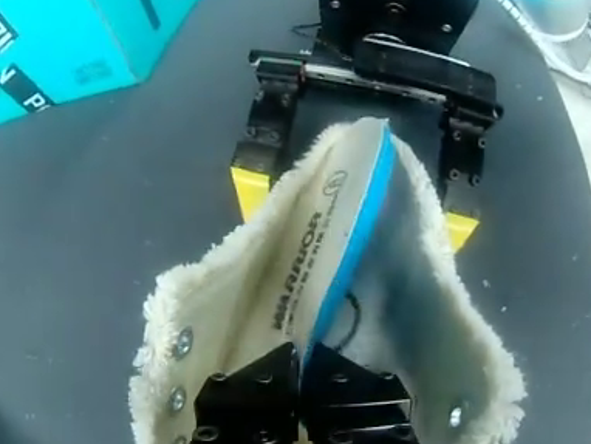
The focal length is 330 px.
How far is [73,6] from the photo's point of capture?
16.6 cm

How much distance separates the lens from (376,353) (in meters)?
0.148

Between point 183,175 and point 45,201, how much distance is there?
140mm

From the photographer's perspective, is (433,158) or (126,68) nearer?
(433,158)

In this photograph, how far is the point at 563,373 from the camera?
0.129 meters

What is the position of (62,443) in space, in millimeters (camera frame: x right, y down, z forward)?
(-160, 149, 141)

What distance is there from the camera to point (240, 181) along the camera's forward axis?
15.2 cm

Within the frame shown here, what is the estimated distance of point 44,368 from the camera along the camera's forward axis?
164 mm

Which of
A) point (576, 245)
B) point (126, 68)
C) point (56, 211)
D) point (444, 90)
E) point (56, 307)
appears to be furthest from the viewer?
point (126, 68)

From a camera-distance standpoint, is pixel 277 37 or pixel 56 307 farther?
pixel 277 37

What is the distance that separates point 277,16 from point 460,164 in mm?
242

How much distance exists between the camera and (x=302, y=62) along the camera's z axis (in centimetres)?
15.6

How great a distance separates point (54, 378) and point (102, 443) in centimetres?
5.8

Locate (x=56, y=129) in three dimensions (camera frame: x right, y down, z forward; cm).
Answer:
(-24.1, -9.5, 25.6)

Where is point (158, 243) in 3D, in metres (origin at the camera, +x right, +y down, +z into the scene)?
(-0.085, 0.013, 0.192)

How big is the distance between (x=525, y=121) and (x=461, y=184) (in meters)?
0.131

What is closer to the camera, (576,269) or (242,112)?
(576,269)

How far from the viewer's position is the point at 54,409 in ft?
0.497

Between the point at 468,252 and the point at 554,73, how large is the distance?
0.238 metres

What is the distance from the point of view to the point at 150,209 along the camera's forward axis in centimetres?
20.2

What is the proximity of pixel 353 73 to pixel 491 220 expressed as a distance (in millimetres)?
118

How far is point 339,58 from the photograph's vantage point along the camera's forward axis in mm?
159

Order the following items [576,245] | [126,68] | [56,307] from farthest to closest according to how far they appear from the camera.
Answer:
[126,68], [56,307], [576,245]
